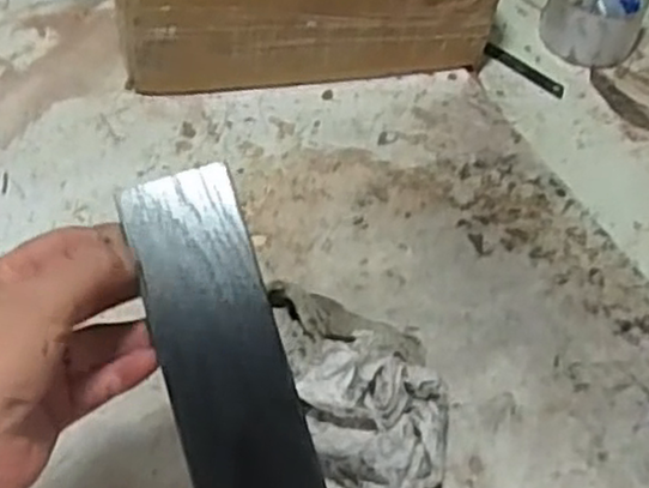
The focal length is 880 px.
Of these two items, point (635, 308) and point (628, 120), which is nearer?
point (635, 308)

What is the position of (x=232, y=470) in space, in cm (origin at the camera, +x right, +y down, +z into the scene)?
(-3.6, 8.9, 34.7)

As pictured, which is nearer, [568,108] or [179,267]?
[179,267]

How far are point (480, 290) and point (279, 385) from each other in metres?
0.311

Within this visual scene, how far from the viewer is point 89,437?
54.0 centimetres

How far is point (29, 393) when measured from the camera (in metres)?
0.295

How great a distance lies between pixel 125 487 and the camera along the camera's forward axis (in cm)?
51.8

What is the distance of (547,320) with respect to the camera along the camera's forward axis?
629 mm

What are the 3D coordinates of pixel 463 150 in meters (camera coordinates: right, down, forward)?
(0.114, -0.077, 0.737)

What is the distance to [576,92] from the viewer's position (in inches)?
32.62

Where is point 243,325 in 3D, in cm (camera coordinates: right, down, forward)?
(-3.3, 3.3, 35.7)

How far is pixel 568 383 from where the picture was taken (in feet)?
1.956

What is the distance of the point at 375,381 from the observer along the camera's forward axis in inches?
20.34

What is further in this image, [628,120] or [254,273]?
[628,120]

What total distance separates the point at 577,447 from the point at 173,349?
0.313m

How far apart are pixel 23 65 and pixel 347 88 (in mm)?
289

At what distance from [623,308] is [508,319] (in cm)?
8.4

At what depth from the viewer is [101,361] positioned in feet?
1.201

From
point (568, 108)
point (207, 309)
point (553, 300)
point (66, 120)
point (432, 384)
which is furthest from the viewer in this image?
point (568, 108)

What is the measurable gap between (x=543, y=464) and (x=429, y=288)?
143 millimetres

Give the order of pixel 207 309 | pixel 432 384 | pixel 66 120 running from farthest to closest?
pixel 66 120, pixel 432 384, pixel 207 309

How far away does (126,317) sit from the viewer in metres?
0.373

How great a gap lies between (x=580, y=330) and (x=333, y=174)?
0.219m
